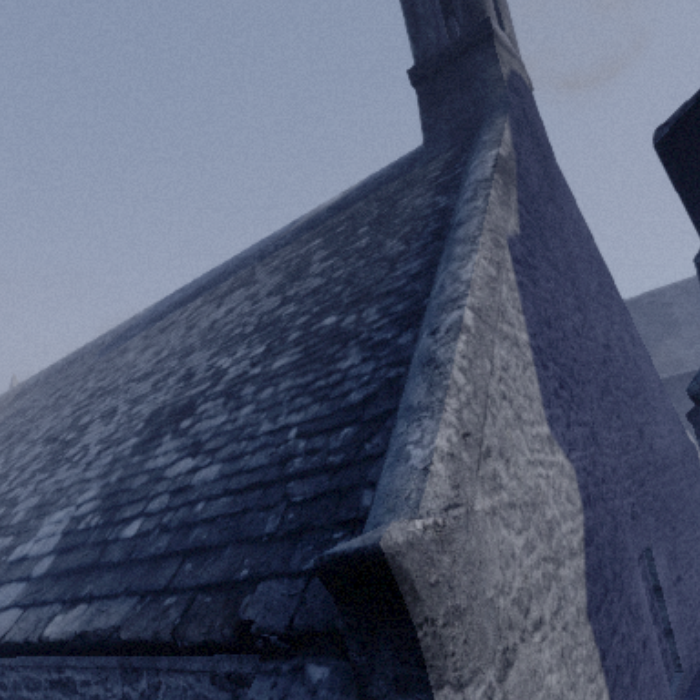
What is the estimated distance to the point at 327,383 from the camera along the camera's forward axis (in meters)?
5.11

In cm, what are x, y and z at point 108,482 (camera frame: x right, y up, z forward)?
(-271, -149, 626)

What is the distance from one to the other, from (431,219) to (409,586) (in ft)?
17.6

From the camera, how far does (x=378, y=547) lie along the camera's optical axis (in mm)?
2240

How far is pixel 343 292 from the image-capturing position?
6.78m

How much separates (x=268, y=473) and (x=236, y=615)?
1.34 metres

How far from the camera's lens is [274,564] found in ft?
11.3

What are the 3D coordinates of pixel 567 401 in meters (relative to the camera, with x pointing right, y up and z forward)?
(2.21, -0.57, 6.05)

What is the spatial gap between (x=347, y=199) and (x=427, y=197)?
3.14 metres

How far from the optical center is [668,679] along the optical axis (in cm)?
760

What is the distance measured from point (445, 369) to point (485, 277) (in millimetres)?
1363

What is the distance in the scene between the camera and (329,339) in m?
5.90

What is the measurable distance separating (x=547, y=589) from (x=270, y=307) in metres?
5.35

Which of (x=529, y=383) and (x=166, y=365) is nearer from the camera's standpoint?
(x=529, y=383)

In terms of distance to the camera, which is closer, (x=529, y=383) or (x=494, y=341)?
(x=494, y=341)

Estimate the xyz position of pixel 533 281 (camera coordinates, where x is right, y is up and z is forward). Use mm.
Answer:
(1843, 646, 6184)

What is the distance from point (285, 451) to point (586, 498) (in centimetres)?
306

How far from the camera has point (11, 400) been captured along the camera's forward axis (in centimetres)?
1749

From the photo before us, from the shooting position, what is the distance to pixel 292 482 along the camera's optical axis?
4116 mm

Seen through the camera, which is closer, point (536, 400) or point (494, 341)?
point (494, 341)

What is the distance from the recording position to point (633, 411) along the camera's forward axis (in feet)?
31.8

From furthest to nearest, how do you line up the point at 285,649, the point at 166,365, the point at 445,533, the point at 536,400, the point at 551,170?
the point at 551,170 > the point at 166,365 > the point at 536,400 > the point at 285,649 > the point at 445,533

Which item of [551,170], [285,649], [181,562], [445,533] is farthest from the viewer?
[551,170]
